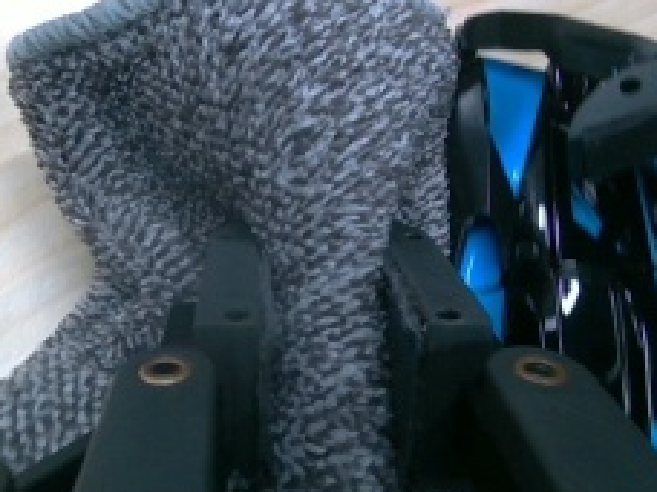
distance from the spot at pixel (381,450) to the grey terry cloth at (249,116) is roughly 4.5 cm
The grey terry cloth at (249,116) appears at a camera distance of 8.0 cm.
A straight line from the spot at pixel (361,266) to the spot at pixel (387,139) would be 1.8 cm long.
